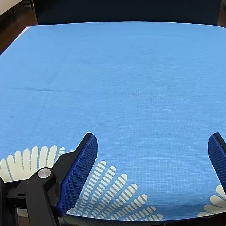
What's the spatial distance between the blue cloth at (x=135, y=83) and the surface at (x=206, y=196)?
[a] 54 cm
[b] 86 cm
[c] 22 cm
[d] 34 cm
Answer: [c] 22 cm
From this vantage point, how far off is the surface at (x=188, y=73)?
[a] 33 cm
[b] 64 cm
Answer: [a] 33 cm
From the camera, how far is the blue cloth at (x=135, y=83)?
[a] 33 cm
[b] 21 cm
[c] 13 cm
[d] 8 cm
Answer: [a] 33 cm
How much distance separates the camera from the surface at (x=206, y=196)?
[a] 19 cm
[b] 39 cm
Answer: [a] 19 cm
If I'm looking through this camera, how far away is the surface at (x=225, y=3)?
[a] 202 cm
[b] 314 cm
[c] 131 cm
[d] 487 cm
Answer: [c] 131 cm
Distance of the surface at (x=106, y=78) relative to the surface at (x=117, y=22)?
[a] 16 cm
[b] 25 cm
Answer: [b] 25 cm
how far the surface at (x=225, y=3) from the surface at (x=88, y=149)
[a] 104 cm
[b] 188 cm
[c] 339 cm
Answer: [b] 188 cm
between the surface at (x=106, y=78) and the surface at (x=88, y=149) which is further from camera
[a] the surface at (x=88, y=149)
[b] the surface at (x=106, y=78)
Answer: [b] the surface at (x=106, y=78)
